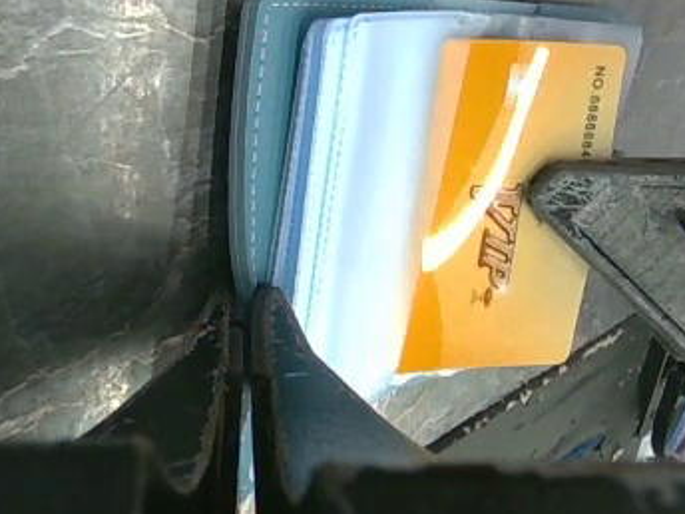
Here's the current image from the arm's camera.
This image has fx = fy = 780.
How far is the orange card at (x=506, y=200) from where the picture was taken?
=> 19.5 cm
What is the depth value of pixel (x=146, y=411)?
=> 8.8 cm
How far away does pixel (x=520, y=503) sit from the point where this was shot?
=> 3.4 cm
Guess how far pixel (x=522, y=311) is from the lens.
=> 20.8 cm
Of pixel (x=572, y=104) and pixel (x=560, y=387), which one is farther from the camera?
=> pixel (x=560, y=387)
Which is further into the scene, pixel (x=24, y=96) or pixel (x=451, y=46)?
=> pixel (x=451, y=46)
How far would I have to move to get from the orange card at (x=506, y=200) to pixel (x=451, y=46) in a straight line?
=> 4.6 cm
